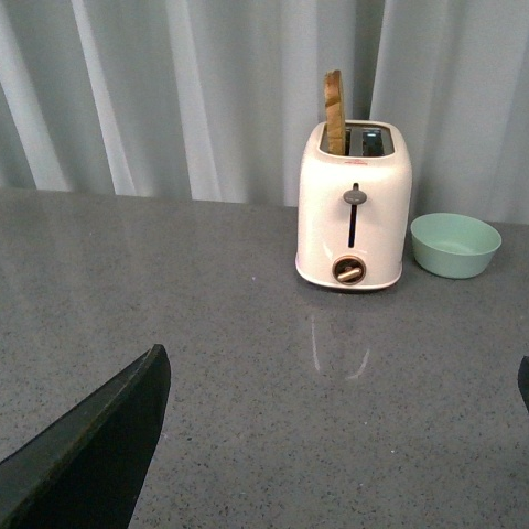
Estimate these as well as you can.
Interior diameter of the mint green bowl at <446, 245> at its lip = 4.9 inches
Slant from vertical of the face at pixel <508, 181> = 2 deg
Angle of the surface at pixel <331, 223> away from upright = 0 deg
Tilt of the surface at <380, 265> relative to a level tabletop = 90 deg
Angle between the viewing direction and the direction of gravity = 60 deg
